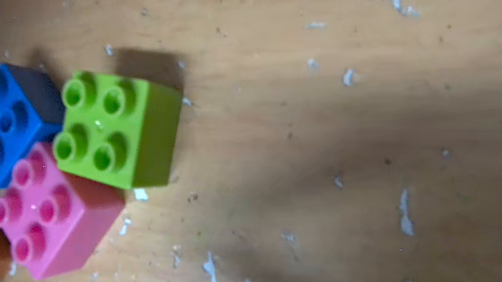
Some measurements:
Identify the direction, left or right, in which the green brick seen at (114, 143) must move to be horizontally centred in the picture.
right

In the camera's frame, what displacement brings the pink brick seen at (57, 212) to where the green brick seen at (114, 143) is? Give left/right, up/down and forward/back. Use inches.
right by 0.8 inches, up by 0.8 inches, back by 0.2 inches

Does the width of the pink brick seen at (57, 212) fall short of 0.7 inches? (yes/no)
no

